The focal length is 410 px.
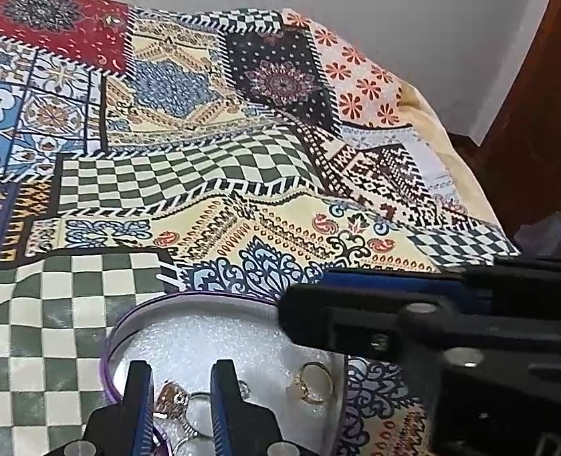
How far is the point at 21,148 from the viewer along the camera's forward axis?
0.29 meters

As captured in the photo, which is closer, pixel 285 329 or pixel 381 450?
pixel 285 329

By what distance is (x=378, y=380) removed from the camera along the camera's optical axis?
185 millimetres

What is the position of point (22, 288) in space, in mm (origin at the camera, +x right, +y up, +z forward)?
(-117, -26, 160)

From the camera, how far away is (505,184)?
1816 millimetres

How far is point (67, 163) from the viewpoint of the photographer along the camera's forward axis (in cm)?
30.1

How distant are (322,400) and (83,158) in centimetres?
27.1

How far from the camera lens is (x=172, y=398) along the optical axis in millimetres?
142

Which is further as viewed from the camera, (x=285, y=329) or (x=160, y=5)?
(x=160, y=5)

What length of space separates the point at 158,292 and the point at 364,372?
108mm

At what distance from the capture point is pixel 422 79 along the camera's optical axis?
174.2 centimetres

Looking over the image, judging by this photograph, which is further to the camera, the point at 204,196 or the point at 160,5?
the point at 160,5

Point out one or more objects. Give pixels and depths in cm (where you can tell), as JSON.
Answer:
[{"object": "brownish pendant", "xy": [170, 398], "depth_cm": 14.1}, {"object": "round box", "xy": [197, 298], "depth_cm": 16.5}, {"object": "gold ring", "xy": [309, 383]}]

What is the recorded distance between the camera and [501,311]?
0.379 feet

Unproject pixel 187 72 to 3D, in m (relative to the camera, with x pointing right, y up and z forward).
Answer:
(-0.114, 0.209, 0.511)

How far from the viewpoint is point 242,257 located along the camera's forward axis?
21.9 centimetres

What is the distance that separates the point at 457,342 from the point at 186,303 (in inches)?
4.57

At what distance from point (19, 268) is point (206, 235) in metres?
0.10
